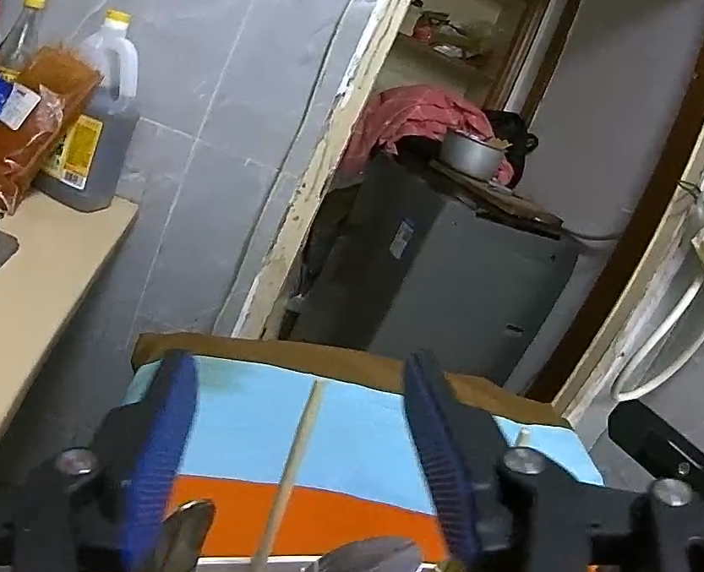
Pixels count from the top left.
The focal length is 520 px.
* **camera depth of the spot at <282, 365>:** 0.501 meters
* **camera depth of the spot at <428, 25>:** 1.885 meters
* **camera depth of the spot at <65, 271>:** 0.476 meters
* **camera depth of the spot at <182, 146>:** 0.680 meters
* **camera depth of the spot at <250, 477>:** 0.351 meters
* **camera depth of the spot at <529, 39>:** 1.847 meters
